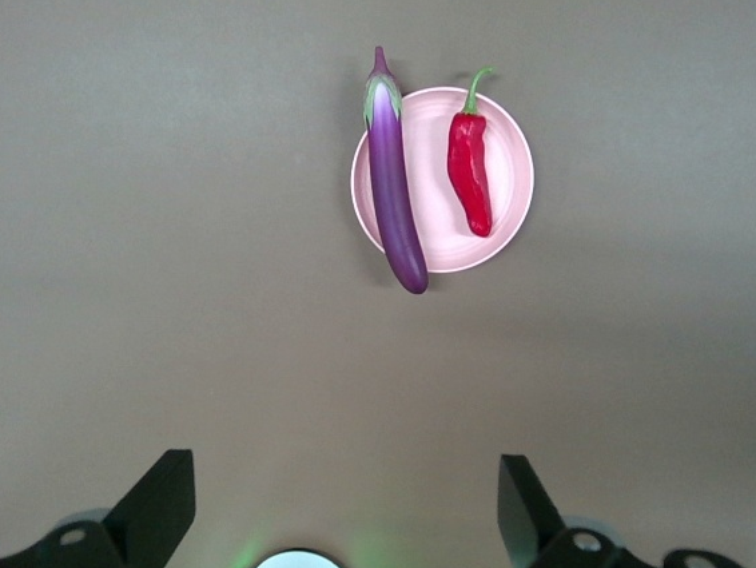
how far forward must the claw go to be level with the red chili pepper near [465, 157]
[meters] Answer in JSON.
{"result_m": 0.398}
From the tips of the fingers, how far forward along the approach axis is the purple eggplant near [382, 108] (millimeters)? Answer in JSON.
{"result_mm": 361}
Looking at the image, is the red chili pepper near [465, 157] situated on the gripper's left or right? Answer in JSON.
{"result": "right"}
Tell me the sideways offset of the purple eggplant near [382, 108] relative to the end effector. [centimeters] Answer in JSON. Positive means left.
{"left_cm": -1.3}
